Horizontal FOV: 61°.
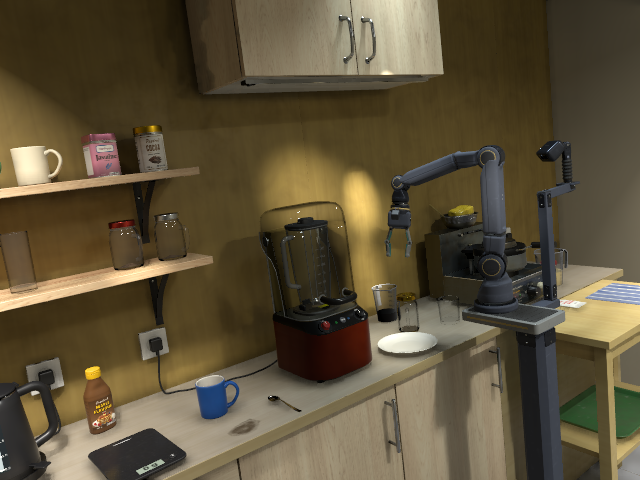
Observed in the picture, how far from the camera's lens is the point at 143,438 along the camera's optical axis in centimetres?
137.7

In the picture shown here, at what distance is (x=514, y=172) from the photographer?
9.185ft

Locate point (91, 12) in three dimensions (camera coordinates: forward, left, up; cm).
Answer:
(154.4, 64.9, 64.6)

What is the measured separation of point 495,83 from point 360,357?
167.8cm

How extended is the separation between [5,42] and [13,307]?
696mm

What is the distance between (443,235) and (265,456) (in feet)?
4.025

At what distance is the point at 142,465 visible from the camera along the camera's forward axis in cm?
124.7

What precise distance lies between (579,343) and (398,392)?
24.23 inches

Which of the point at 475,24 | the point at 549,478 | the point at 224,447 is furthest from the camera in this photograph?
the point at 475,24

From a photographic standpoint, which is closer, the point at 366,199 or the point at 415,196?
the point at 366,199

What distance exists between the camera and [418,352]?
1.746m

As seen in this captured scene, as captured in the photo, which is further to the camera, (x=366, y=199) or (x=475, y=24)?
(x=475, y=24)

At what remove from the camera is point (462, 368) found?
1.868 metres

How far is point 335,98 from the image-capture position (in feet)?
6.829

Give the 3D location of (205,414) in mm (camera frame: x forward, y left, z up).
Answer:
(1474, 310, -473)

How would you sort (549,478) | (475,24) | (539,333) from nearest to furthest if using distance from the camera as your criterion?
(539,333), (549,478), (475,24)

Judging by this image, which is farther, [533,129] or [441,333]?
[533,129]

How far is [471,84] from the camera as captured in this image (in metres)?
2.562

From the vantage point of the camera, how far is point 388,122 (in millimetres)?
2253

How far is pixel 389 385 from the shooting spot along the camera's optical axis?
1.621m

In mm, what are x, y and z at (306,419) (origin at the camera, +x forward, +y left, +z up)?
(1441, 36, -475)

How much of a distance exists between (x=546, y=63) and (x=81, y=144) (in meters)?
2.446

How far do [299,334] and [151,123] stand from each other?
78.4 centimetres
